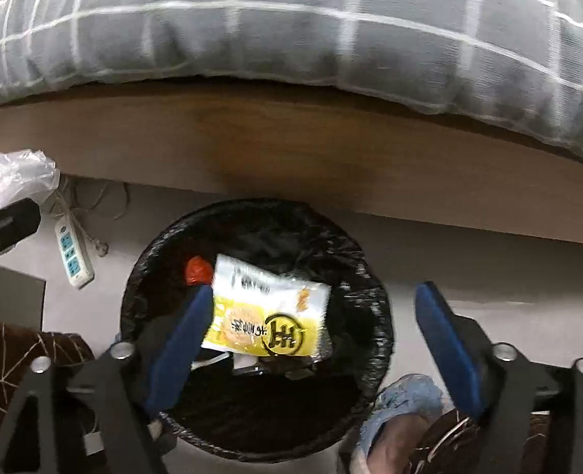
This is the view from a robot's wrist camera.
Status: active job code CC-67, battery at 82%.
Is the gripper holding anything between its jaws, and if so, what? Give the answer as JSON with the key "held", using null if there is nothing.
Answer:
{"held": null}
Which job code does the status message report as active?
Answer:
Job code CC-67
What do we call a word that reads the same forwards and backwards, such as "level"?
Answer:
It is called a palindrome.
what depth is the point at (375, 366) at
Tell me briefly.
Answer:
About 283 millimetres.
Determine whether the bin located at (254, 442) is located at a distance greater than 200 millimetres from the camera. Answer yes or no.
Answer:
Yes
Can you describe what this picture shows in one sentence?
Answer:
A gripper's two open jaws are over a round, lined bin with a few pieces of rubbish in it, on the floor beside a bed with a checked cover.
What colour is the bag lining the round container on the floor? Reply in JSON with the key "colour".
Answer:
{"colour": "black"}
